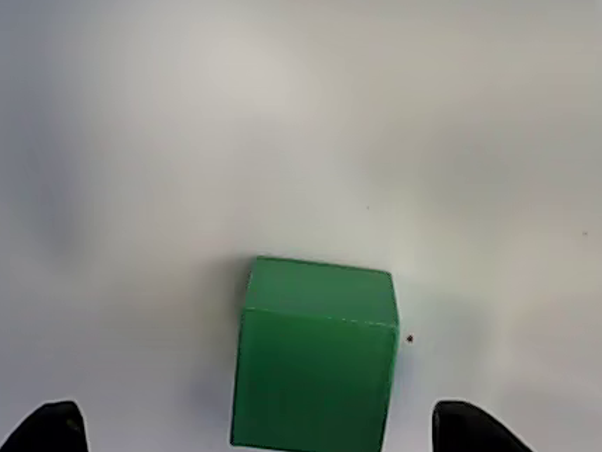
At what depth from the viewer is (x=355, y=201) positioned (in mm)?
108

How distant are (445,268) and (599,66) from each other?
3.8 centimetres

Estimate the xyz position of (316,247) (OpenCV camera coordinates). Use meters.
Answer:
(0.002, 0.003, 0.110)

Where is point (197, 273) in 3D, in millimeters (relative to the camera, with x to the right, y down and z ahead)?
(-15, 7, 112)

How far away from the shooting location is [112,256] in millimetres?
112

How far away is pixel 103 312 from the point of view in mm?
114

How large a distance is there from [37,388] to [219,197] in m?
0.04

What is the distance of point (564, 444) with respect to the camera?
0.377ft

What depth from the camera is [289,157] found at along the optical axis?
10.7cm

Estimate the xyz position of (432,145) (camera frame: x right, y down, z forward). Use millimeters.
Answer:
(18, -11, 106)

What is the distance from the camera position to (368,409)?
0.320 ft

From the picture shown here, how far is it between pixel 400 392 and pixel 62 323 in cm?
5.3

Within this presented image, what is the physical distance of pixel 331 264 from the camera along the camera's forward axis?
110mm

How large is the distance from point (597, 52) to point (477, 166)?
0.03 metres

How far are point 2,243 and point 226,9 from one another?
1.95 inches

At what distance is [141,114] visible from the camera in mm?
107

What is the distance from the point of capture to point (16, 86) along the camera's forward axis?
4.18 inches
